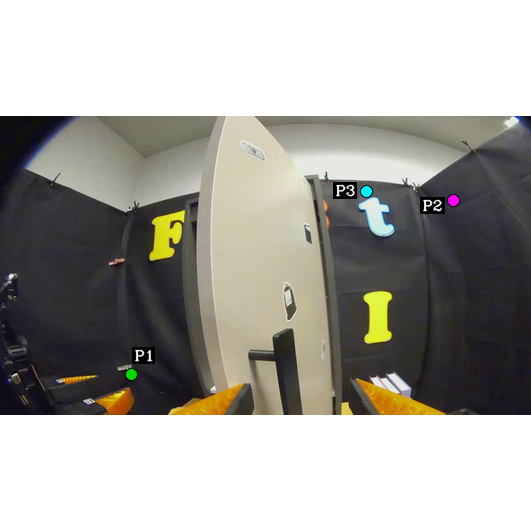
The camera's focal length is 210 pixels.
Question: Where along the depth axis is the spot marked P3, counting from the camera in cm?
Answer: 103.8 centimetres.

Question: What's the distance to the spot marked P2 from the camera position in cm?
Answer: 63.4 centimetres.

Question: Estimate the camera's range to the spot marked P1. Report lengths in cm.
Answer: 80.5 centimetres.

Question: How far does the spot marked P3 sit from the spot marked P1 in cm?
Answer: 175.5 centimetres.

